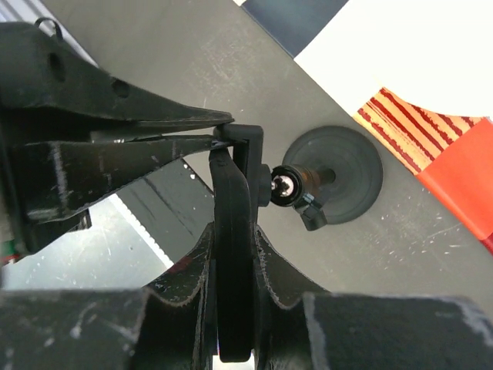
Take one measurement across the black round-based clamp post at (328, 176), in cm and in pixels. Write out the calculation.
Real size ~ 11.2 cm
Edge pixels: (290, 147), (368, 208)
Size in pixels = sqrt((368 - 290)**2 + (208 - 147)**2) = 99 px
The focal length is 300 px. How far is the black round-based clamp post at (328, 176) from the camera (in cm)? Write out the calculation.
Depth = focal length * real size / size in pixels = 300 * 11.2 / 99 = 33.9 cm
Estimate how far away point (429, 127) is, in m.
0.31
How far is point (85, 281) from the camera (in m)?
0.48
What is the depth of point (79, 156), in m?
0.09
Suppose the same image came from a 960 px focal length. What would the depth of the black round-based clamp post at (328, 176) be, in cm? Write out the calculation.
Depth = focal length * real size / size in pixels = 960 * 11.2 / 99 = 108.6 cm
